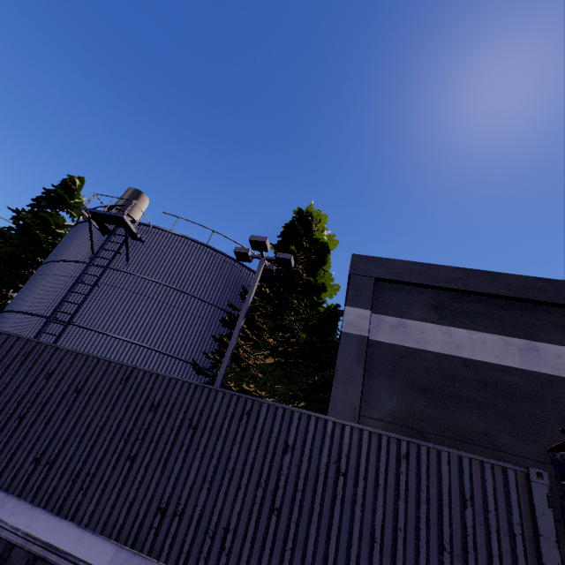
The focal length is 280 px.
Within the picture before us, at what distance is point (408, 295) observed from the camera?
421 inches

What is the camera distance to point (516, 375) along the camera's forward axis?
880cm

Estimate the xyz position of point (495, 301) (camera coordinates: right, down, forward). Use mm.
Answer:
(7653, 681, 10141)

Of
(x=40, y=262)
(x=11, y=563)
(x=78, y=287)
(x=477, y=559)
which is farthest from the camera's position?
(x=40, y=262)

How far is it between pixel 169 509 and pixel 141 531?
460mm

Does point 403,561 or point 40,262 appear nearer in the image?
point 403,561

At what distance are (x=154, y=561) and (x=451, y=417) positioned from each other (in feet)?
26.8

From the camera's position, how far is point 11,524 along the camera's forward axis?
4.25 m

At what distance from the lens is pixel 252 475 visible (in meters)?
4.36

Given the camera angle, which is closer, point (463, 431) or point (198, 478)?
point (198, 478)

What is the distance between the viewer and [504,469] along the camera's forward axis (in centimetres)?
398

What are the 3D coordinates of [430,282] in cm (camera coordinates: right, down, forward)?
(552, 2, 1055)

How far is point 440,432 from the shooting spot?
8.27m

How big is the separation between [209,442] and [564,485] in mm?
6933

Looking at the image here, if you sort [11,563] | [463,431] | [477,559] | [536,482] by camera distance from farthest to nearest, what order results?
[463,431] → [11,563] → [536,482] → [477,559]

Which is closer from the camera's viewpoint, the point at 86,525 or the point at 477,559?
the point at 477,559

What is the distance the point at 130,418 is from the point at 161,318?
29.7 ft

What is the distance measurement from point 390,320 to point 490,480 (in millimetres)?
6564

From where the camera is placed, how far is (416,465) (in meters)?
4.15

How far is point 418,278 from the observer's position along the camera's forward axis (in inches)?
422

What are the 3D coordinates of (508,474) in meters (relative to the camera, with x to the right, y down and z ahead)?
(3.14, 2.68, 3.94)

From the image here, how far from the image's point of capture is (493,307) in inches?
395

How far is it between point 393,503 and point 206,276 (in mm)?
13072
